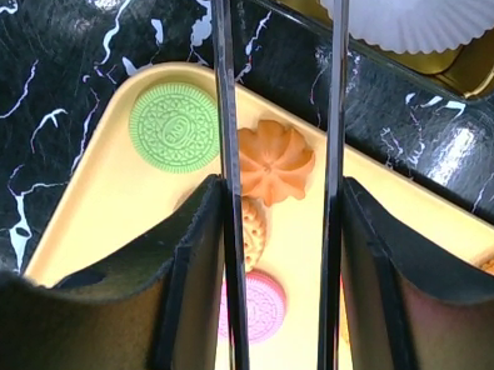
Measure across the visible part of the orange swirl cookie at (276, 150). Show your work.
Physical span ≈ 3.9 cm
Endpoints: (275, 122), (279, 202)
Apparent span = √((279 − 275)² + (202 − 122)²) = 80 px
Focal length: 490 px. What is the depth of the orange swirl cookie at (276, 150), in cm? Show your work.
Distance = focal length × physical span / apparent span = 490 × 3.9 / 80 = 23.9 cm
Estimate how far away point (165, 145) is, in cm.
22.9
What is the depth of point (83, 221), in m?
0.245
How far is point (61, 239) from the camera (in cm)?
24.6
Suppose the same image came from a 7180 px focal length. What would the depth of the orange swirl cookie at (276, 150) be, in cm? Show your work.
Distance = focal length × physical span / apparent span = 7180 × 3.9 / 80 = 350.0 cm
